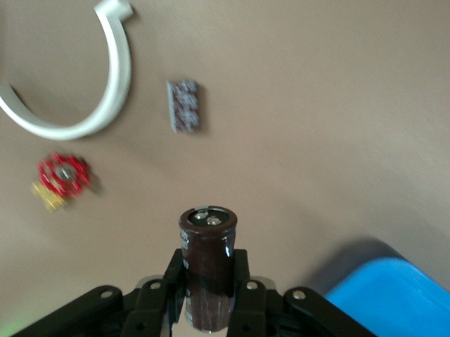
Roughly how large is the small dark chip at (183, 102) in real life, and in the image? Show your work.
Physical span ≈ 4.9 cm
Opposite edges: (181, 80), (186, 132)
Span in pixels = √((186 − 181)² + (132 − 80)²) = 52 px
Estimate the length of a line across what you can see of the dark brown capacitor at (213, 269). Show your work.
Physical span ≈ 2.5 cm
Opposite edges: (185, 269), (233, 269)
Span in pixels = 233 − 185 = 48 px
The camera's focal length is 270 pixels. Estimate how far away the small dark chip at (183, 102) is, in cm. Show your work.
Distance = focal length × physical span / span in pixels = 270 × 4.9 / 52 = 25.4 cm
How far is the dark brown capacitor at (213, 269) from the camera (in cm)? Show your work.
Distance = focal length × physical span / span in pixels = 270 × 2.5 / 48 = 14.1 cm
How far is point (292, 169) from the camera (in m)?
0.29
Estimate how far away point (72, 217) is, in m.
0.35
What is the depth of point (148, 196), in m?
0.33
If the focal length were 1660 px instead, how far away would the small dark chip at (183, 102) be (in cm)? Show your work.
Distance = focal length × physical span / span in pixels = 1660 × 4.9 / 52 = 156.4 cm
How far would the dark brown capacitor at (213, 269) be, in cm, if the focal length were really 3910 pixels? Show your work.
Distance = focal length × physical span / span in pixels = 3910 × 2.5 / 48 = 203.6 cm
